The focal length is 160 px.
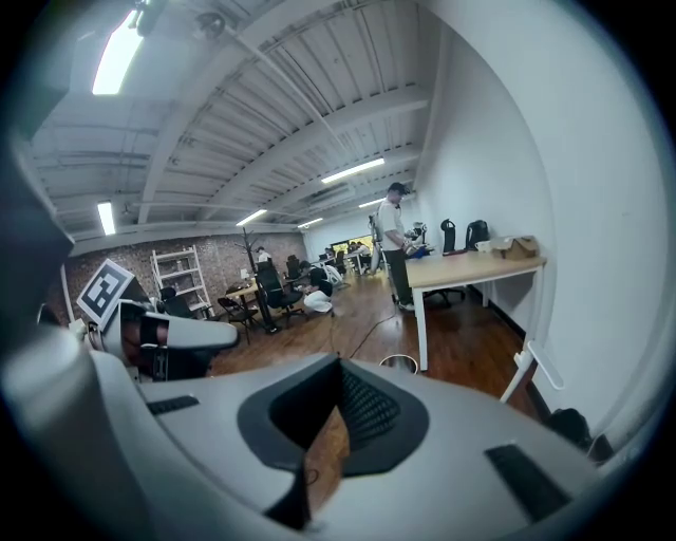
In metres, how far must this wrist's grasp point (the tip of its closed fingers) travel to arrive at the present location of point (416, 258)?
1.967

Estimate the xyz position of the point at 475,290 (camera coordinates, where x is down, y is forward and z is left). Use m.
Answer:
(0.324, 1.890, -2.028)

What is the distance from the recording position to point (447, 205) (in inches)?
95.87

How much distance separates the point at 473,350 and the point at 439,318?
65.9 centimetres

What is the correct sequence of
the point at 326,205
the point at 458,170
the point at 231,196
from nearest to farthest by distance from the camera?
1. the point at 458,170
2. the point at 231,196
3. the point at 326,205

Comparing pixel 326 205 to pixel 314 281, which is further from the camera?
pixel 326 205

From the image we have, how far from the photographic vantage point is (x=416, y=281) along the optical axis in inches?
38.55

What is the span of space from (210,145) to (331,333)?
3.286 m

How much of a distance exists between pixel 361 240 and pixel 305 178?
2.747m

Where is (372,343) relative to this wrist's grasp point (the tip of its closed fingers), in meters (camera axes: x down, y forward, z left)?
(0.774, 1.511, -0.390)

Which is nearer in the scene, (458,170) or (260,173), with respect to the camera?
(458,170)

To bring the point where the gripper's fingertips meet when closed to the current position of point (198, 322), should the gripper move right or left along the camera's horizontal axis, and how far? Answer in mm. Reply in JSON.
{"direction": "left", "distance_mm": 140}

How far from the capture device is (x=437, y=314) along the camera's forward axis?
178.2cm

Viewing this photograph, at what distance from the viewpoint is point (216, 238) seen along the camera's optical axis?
4.167 meters

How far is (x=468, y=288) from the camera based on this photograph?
2.120m

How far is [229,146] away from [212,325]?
9.929 feet

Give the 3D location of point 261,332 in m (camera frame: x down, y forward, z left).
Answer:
(1.134, 2.544, 1.330)

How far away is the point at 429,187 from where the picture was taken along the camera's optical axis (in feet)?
10.573

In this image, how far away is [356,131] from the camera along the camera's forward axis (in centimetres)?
235.0

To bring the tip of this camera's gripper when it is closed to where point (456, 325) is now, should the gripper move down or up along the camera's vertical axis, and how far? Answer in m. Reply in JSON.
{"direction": "down", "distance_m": 0.572}

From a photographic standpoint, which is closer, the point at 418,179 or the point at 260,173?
the point at 260,173

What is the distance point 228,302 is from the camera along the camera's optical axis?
2.124 metres

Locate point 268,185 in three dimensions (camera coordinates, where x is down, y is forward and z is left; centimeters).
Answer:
(-209.9, 361.5, 173.4)

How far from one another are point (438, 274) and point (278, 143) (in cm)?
295.3

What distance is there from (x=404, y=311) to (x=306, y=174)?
3.751 metres

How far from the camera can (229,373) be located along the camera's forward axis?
1.475m

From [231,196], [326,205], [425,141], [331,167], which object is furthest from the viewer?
[326,205]
